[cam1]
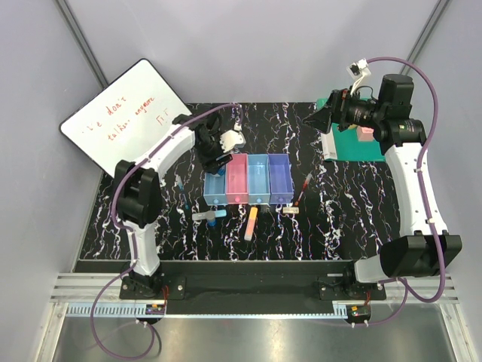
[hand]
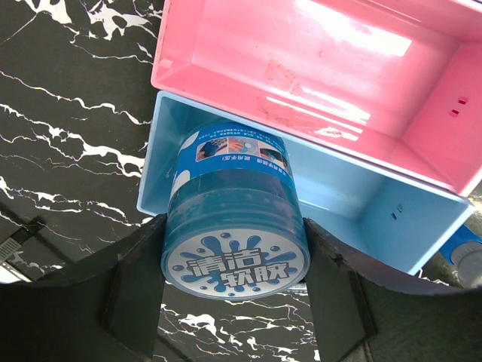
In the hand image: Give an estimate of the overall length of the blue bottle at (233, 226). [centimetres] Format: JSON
{"estimate_cm": 8.2}
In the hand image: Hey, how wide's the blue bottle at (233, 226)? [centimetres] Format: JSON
{"estimate_cm": 5.8}
